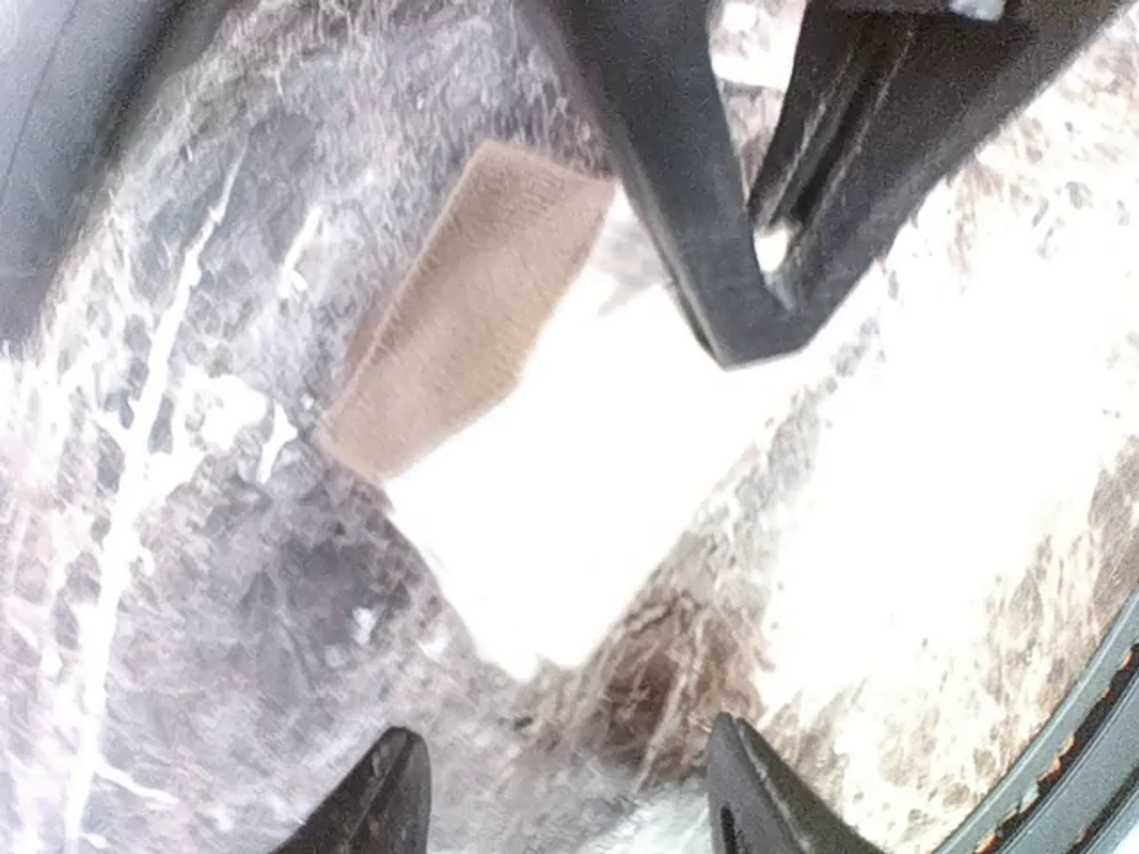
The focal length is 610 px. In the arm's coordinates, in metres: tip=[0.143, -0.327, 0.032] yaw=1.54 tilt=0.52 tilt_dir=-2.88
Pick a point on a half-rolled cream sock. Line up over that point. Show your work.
Half-rolled cream sock: at (540, 413)
Going straight down, the gripper lands at: (586, 697)
Offset right in the picture ≈ -0.003 m
Offset up in the picture ≈ 0.054 m
Picture right, in the arm's axes = (cos(yaw), sin(yaw)) = (cos(1.54), sin(1.54)) = (0.031, 1.000)
Picture up, in the arm's axes = (-sin(yaw), cos(yaw)) = (-1.000, 0.031)
Move = offset right · picture right + offset up · picture up = -0.003 · (0.031, 1.000) + 0.054 · (-1.000, 0.031) = (-0.054, -0.001) m
Goal = tip + move = (0.143, -0.327) + (-0.054, -0.001) = (0.089, -0.328) m
Distance to move = √((-0.054)² + (-0.001)²) = 0.054 m
Lined up to begin with (within 0.02 m)? 0.054 ≥ 0.02, so no
